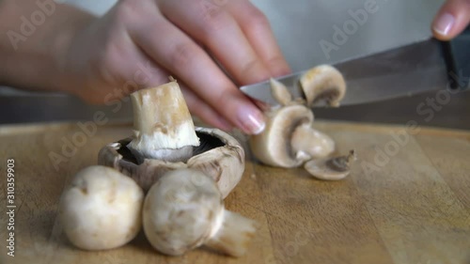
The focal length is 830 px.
Operator: The mushroom stem at (162, 124): more than 60 cm from the lens or not? True or false?
Robot: false
Operator: Pixel (42, 70): more than 33 cm from the lens or not? True or false?
Robot: true
Operator: The whole white mushroom at (101, 209): more than 44 cm from the lens or not? True or false?
Robot: false
